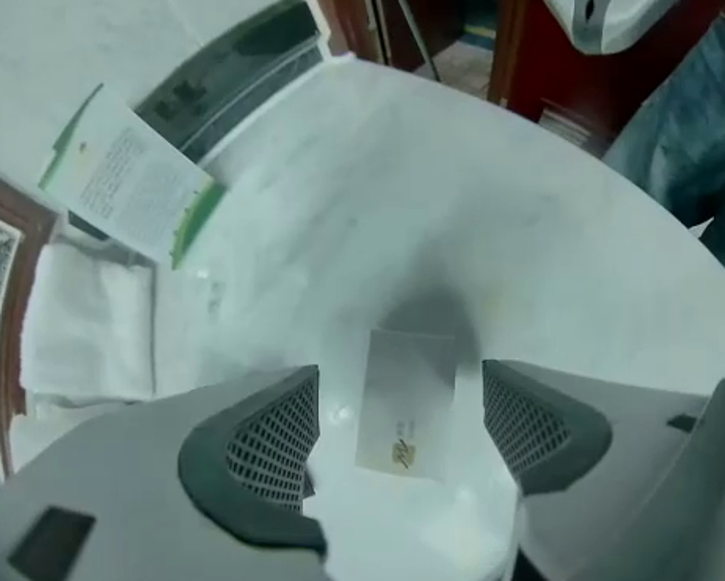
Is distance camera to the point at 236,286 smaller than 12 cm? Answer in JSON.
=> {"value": false}
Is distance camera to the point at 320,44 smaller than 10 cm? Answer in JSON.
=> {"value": false}
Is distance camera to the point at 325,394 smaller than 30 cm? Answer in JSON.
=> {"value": true}
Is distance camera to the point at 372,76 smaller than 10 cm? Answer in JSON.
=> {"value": false}
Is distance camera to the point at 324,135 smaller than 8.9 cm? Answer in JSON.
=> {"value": false}
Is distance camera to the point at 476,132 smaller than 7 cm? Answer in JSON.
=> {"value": false}
